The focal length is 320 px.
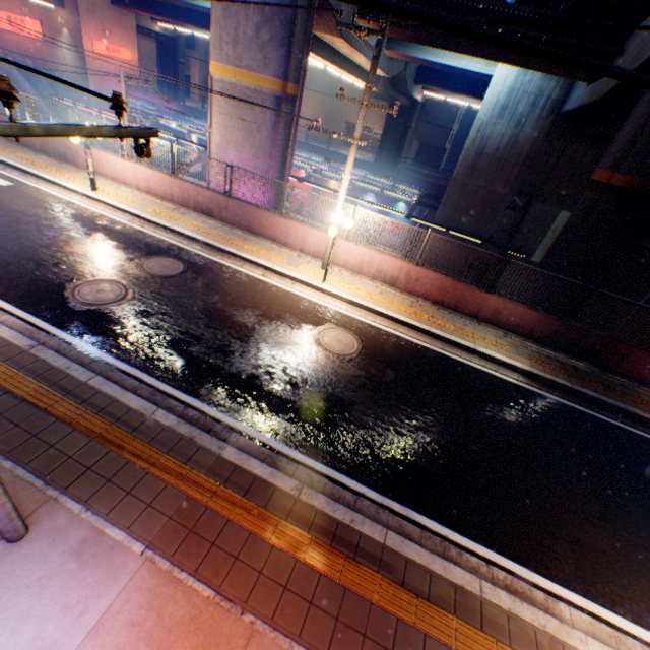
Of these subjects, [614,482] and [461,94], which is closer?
[614,482]

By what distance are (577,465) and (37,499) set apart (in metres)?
9.55

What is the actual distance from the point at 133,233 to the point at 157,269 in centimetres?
271

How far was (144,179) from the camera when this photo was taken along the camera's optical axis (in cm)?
1351

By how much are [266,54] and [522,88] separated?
43.3 ft

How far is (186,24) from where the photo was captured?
102 ft

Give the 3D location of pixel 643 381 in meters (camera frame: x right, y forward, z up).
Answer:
(9.93, 10.14, -1.76)

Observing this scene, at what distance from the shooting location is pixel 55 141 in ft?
47.0

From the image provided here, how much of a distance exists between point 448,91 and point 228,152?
2272cm

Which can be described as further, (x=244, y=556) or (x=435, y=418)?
(x=435, y=418)

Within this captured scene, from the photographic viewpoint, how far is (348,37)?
1324 centimetres

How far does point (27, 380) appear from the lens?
5.41 m

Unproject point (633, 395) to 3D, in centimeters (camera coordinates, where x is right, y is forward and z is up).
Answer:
(900, 948, -206)

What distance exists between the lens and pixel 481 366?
30.5 feet

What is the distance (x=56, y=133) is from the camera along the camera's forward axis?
2566mm

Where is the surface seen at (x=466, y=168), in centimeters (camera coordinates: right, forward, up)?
(813, 1866, 901)

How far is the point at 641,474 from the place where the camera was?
7207 mm

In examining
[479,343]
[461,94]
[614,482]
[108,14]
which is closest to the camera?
[614,482]

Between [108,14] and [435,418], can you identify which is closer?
[435,418]

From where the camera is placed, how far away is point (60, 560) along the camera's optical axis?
12.1 ft

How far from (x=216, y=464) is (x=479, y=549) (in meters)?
4.29

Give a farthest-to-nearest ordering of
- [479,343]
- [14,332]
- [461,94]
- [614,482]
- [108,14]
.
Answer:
[108,14] → [461,94] → [479,343] → [614,482] → [14,332]

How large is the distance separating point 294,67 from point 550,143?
45.6 feet
